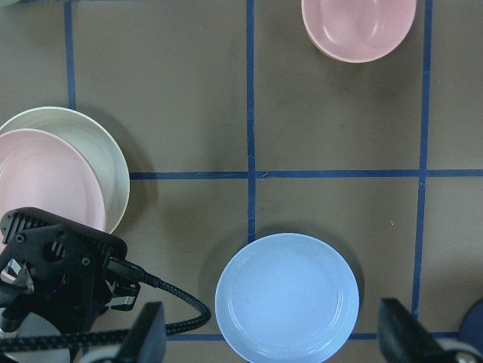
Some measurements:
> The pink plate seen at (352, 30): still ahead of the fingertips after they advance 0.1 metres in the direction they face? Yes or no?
Yes
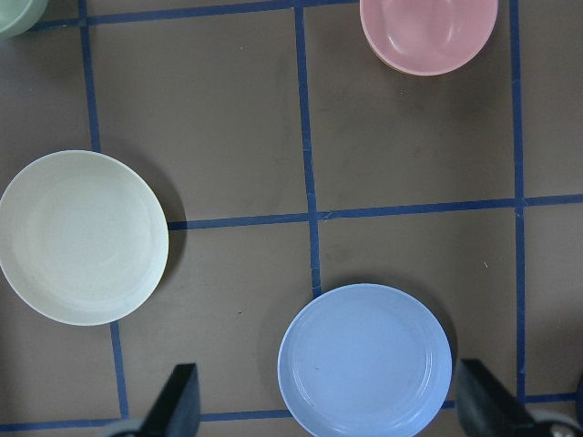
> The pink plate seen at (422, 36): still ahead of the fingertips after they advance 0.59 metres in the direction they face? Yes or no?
No
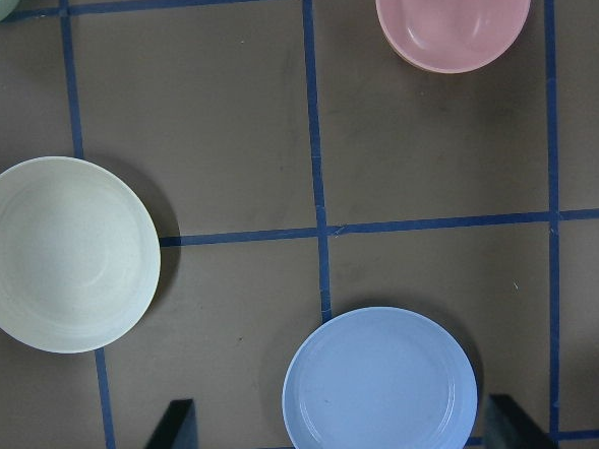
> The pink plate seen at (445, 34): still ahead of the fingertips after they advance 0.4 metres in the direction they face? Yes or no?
No
